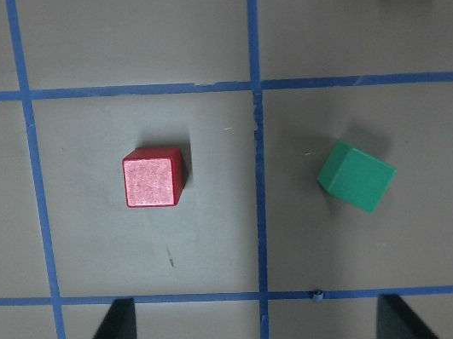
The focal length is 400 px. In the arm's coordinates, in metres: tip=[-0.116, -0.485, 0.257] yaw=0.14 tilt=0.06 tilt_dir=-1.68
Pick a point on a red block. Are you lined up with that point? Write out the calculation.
Red block: pixel (153, 169)
Where the gripper would land: (239, 173)
Offset right in the image ≈ -0.082 m
Offset up in the image ≈ 0.016 m
Image right, in the arm's axes = (cos(yaw), sin(yaw)) = (cos(0.14), sin(0.14)) = (0.990, 0.140)
Image up, in the arm's axes = (-sin(yaw), cos(yaw)) = (-0.140, 0.990)
Move = offset right × image right + offset up × image up = -0.082 × (0.990, 0.140) + 0.016 × (-0.140, 0.990) = (-0.083, 0.004) m
Target = tip + move = (-0.116, -0.485) + (-0.083, 0.004) = (-0.199, -0.481) m
Distance to move = √((-0.083)² + 0.004²) = 0.083 m
Lined up (within 0.02 m)? 0.083 ≥ 0.02, so no
